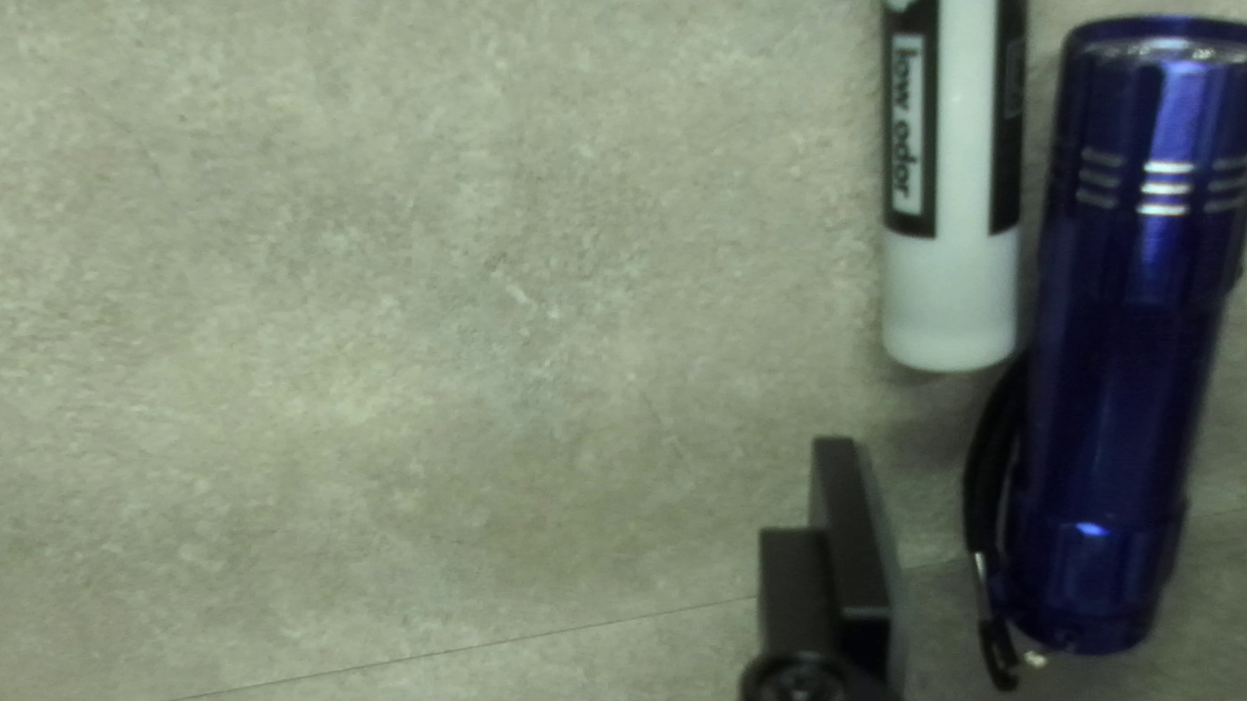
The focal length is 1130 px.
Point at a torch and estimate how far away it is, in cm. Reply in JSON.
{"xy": [1148, 327], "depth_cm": 14.0}
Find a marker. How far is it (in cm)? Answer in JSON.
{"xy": [954, 149], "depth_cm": 13.7}
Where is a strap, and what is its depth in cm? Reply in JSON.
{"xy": [986, 487], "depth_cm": 17.6}
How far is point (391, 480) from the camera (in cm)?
18.5
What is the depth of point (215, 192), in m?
0.161
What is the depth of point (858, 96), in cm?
15.1
